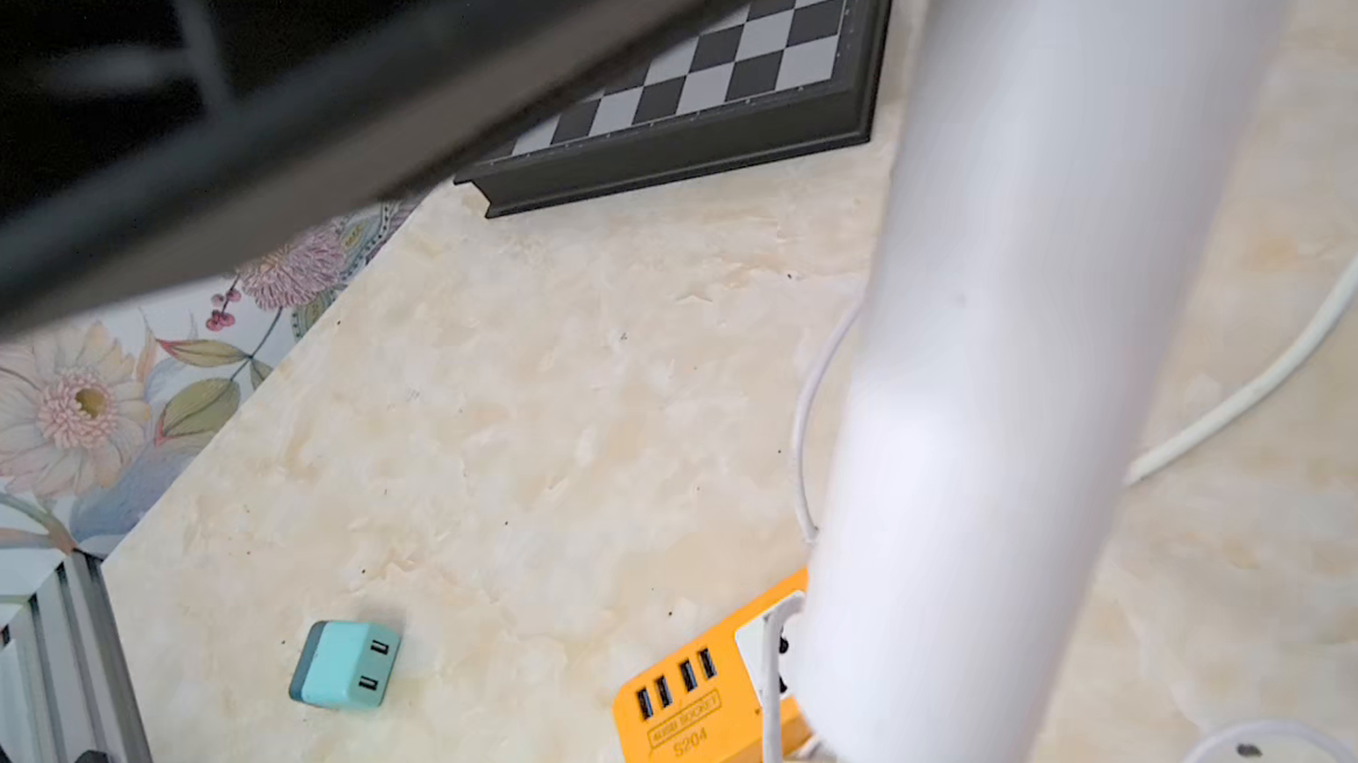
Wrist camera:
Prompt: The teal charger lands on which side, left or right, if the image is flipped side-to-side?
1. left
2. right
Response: 2

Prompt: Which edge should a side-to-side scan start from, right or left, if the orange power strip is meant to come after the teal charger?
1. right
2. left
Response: 2

